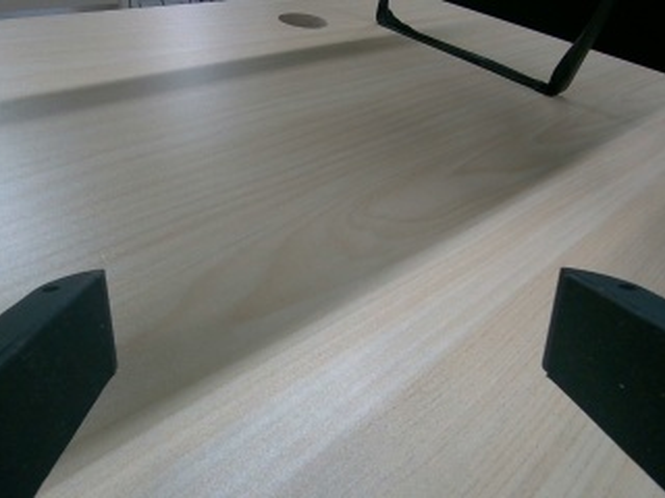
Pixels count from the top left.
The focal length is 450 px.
depth at the spot at (x=489, y=380): 16.6 cm
the spot at (x=150, y=86) distance from lens: 30.3 cm
nearer item, the spot at (x=335, y=86) vs the spot at (x=142, y=198): The spot at (x=142, y=198)
nearest to cam (the spot at (x=248, y=368)|the spot at (x=275, y=154)): The spot at (x=248, y=368)
